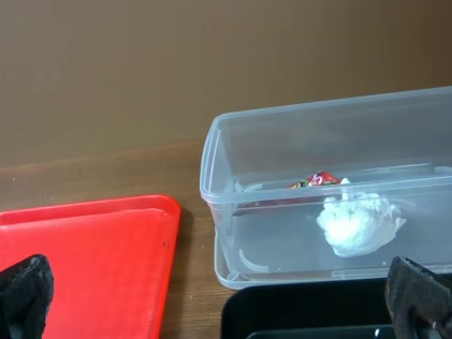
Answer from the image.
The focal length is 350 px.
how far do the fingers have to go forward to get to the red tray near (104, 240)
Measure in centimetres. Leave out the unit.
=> 25.7
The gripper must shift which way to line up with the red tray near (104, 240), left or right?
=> left
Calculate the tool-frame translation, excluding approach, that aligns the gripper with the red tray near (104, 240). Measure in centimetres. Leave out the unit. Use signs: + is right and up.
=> -13.8, -20.5
